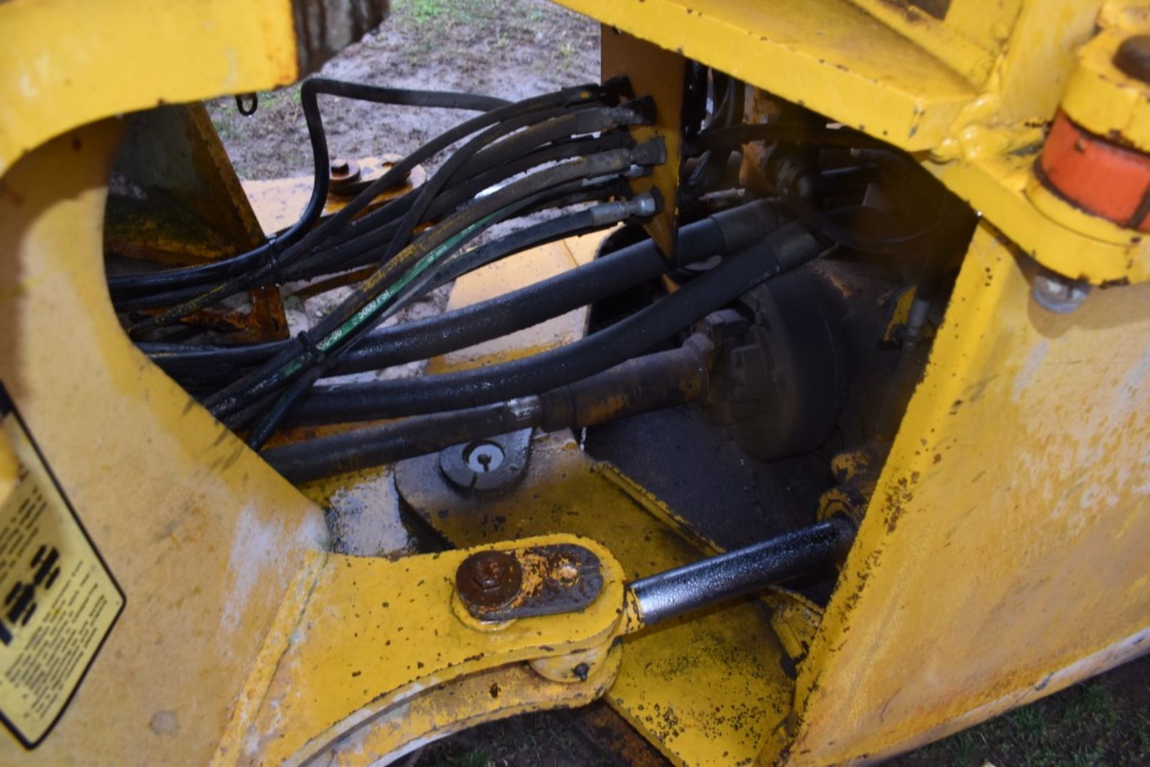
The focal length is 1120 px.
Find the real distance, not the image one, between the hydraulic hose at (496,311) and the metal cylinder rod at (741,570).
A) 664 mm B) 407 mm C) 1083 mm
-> B) 407 mm
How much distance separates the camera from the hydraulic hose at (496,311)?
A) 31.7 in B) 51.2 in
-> B) 51.2 in
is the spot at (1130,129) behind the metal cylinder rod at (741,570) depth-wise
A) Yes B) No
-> B) No
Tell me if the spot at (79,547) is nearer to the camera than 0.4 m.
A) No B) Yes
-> A) No
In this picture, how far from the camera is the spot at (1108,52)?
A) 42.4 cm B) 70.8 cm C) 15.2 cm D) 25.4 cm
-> B) 70.8 cm
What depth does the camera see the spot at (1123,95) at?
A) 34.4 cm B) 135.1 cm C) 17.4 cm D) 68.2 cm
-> D) 68.2 cm
